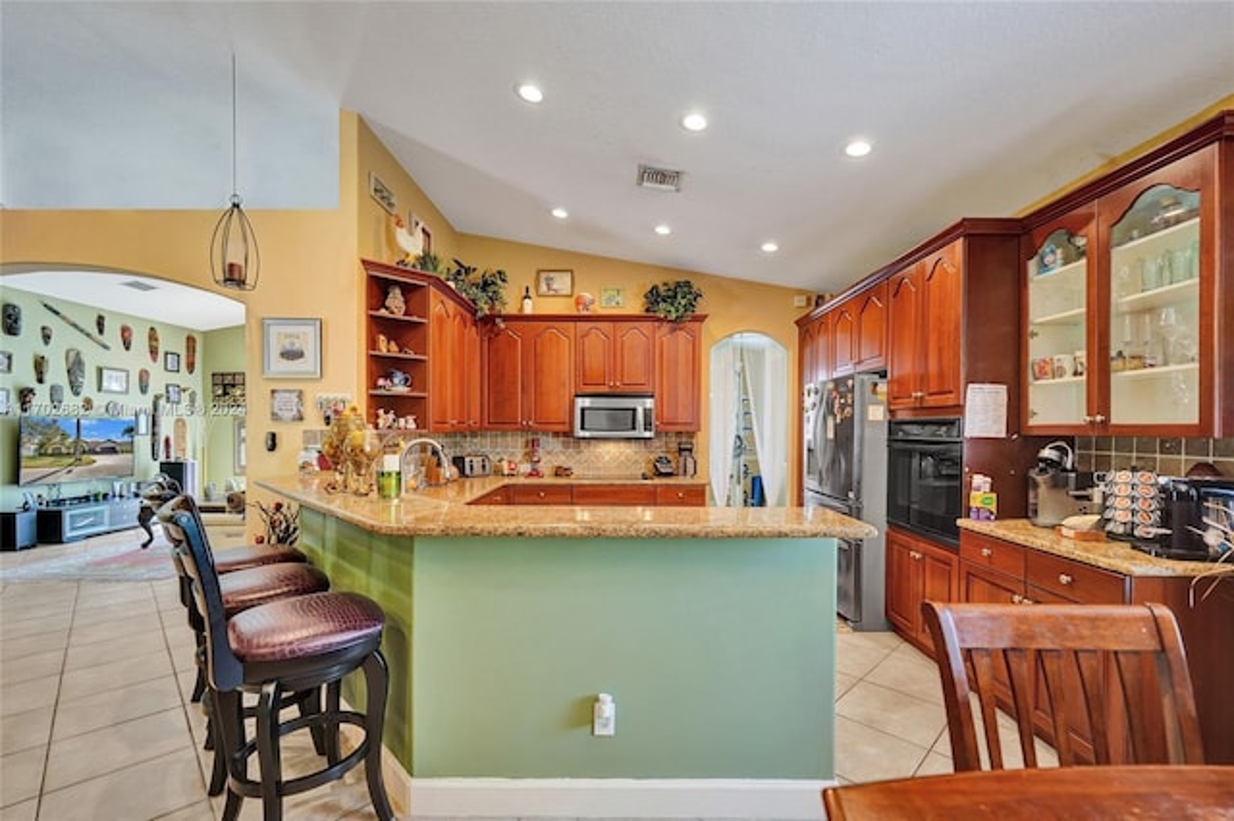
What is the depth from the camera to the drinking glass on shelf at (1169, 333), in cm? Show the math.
Edges: (1168, 307), (1171, 364)
Real size parallel to the image plane ≈ 22.9 cm
Apparent size = √((1171 - 1168)² + (364 - 307)²) = 57 px
Focal length ≈ 520 px
Depth = focal length · real size / apparent size = 520 · 22.9 / 57 = 208.9 cm
